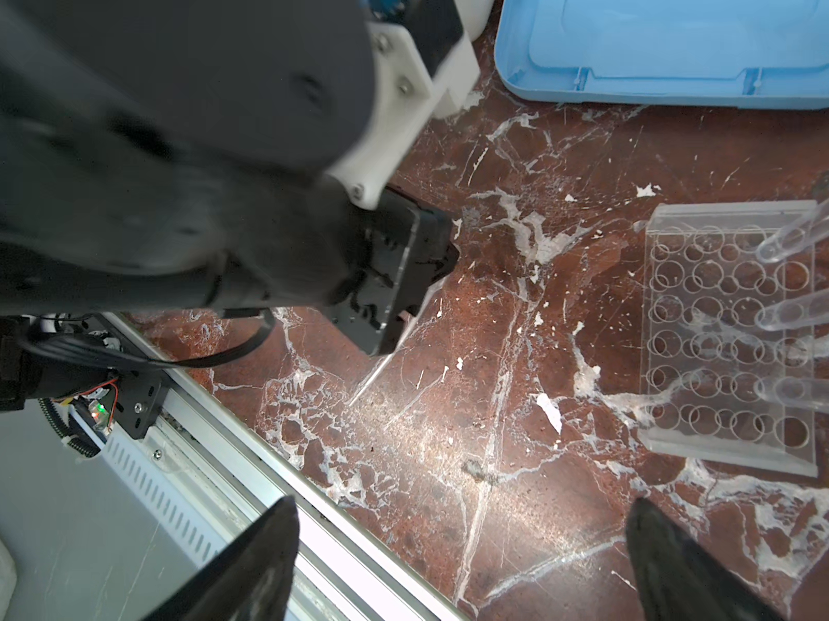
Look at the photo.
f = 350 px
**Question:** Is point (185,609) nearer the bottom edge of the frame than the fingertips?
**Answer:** yes

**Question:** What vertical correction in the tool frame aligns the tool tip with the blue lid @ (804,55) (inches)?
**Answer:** up by 4.9 inches

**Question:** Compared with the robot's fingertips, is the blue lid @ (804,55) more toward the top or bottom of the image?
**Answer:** top

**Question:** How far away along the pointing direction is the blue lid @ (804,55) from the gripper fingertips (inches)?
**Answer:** 7.8 inches

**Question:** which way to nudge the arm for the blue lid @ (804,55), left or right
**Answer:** right

